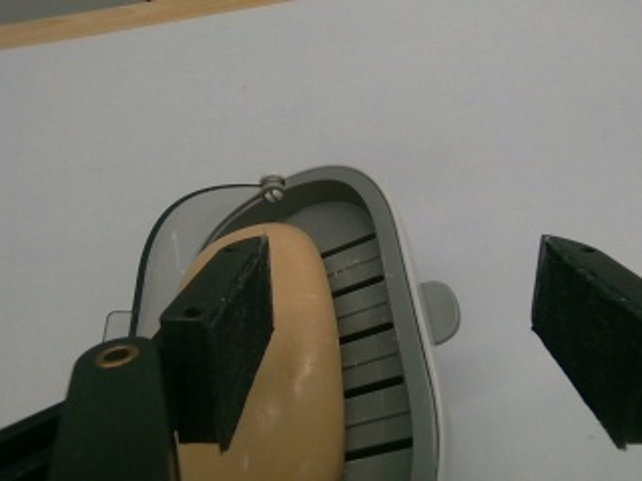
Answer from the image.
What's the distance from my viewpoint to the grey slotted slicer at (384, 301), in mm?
I'd estimate 138 mm.
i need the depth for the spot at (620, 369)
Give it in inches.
That's 2.6 in.
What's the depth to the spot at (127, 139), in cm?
25.3 cm, roughly.
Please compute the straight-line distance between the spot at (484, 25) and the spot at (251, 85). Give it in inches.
6.6 in or so.
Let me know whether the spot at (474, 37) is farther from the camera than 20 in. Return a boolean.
false
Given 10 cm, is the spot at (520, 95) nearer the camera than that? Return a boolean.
false
